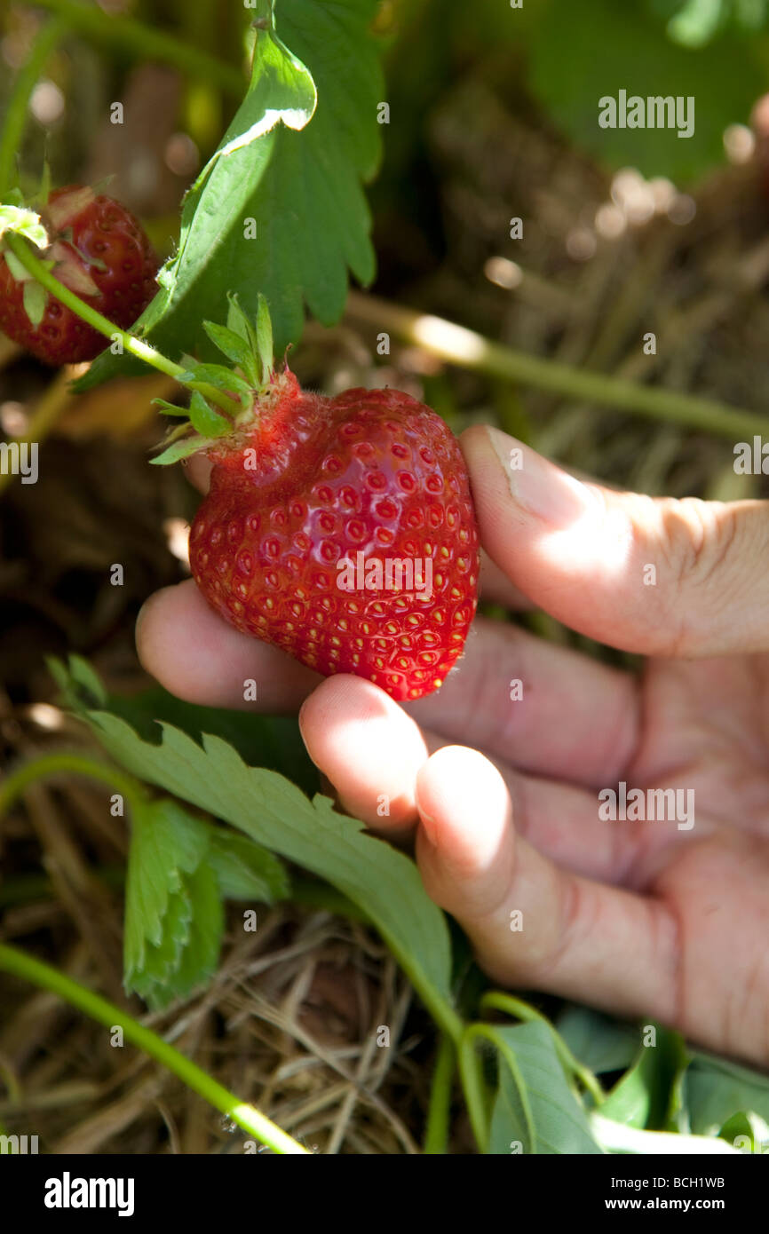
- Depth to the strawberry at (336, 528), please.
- The camera is 22.6 cm from the strawberry at (336, 528).
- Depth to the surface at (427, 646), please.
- The camera is 23.6 cm from the surface at (427, 646).
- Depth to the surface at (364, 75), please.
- The camera is 25.6 cm from the surface at (364, 75).
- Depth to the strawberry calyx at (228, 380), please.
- The camera is 22.0 cm from the strawberry calyx at (228, 380).
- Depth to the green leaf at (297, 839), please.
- The camera is 24.5 cm from the green leaf at (297, 839).
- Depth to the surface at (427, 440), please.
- The camera is 23.1 cm from the surface at (427, 440).
